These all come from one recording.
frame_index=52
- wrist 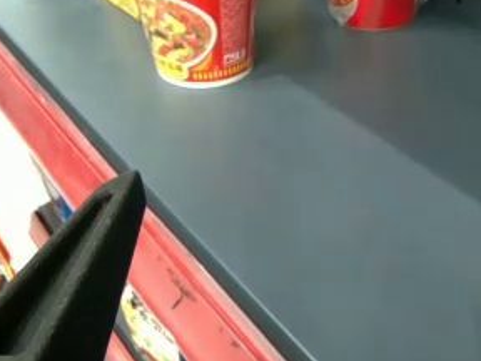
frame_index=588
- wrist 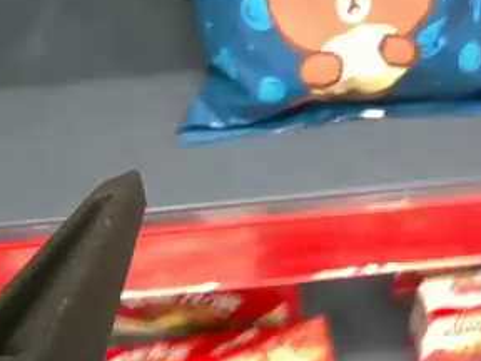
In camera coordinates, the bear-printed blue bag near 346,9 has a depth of 11 inches.
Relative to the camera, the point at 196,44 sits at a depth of 16 inches.
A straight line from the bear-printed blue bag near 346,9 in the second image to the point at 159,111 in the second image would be 5 inches long.
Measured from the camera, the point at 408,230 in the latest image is 11 inches away.
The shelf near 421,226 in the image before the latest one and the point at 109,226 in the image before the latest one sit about 7 inches from each other.
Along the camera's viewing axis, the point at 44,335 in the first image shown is 3 inches out.
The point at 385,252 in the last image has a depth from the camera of 11 inches.
